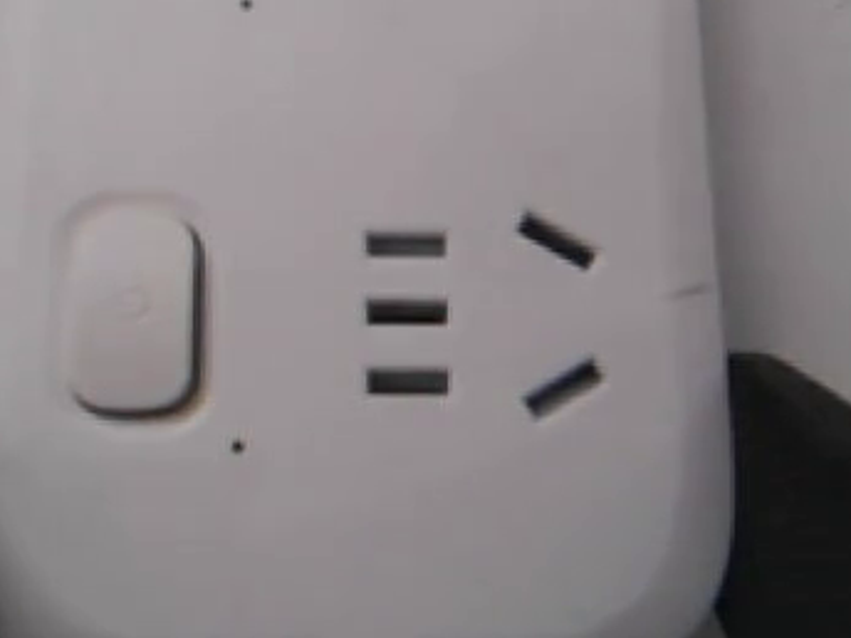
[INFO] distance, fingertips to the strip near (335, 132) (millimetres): 38
